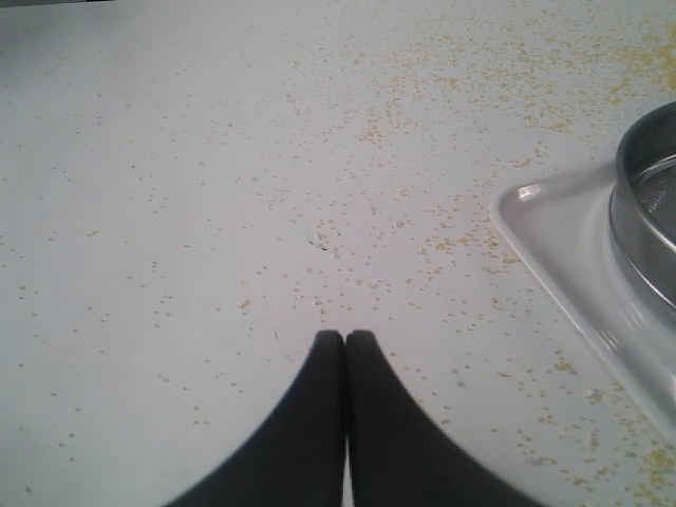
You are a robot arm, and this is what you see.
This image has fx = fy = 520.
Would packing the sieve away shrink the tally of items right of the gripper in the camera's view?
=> yes
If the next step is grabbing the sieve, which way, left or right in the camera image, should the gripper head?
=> right
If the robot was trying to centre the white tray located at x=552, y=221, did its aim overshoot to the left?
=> yes
